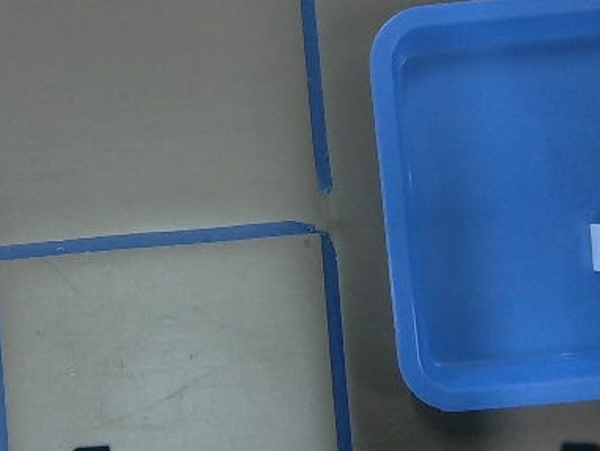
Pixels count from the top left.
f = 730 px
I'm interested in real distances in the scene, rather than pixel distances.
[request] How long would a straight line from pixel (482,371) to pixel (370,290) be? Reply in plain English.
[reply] The Euclidean distance from pixel (482,371) to pixel (370,290) measures 9.3 cm.
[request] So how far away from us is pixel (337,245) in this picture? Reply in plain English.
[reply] Pixel (337,245) lies at roughly 51.4 cm from the camera.
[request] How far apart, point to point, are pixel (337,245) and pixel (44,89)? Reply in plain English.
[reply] The real-world distance between pixel (337,245) and pixel (44,89) is approximately 23.5 cm.
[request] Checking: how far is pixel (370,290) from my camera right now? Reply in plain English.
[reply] The depth of pixel (370,290) is 51.5 cm.
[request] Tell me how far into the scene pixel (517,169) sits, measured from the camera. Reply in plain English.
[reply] From the viewpoint of this photo, pixel (517,169) is 51.1 cm away.
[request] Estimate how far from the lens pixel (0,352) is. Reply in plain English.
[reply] The photo places pixel (0,352) at a depth of 51.7 cm.
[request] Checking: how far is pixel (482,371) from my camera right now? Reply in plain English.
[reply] The z-distance from the camera to pixel (482,371) is 50.8 cm.
